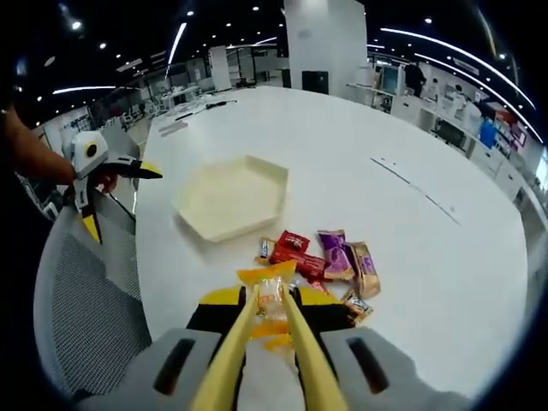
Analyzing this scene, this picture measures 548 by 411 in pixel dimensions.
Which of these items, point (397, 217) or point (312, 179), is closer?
point (397, 217)

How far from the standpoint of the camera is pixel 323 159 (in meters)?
0.42

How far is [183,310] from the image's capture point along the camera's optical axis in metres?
0.19

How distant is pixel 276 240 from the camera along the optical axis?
0.27 m

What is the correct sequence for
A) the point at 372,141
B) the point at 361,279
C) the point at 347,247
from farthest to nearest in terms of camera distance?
the point at 372,141, the point at 347,247, the point at 361,279

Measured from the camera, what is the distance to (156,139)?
701mm

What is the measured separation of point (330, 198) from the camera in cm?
31.9

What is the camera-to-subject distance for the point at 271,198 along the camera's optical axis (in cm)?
32.3

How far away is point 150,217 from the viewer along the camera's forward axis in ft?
1.06

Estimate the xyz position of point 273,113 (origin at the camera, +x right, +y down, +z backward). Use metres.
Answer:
(0.013, -0.422, -0.730)

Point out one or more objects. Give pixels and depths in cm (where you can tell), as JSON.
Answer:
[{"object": "table", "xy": [411, 257], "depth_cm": 21.2}, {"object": "clear-and-orange candy wrapper", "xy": [270, 289]}]

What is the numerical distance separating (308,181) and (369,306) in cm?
26.1

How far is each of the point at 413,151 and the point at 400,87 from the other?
74.10 inches

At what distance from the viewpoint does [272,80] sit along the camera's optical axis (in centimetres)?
477.6

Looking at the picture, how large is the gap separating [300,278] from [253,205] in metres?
0.15

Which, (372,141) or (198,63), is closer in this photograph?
(372,141)

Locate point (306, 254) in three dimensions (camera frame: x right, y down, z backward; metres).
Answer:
(0.048, 0.062, -0.231)

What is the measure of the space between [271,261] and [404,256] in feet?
0.68
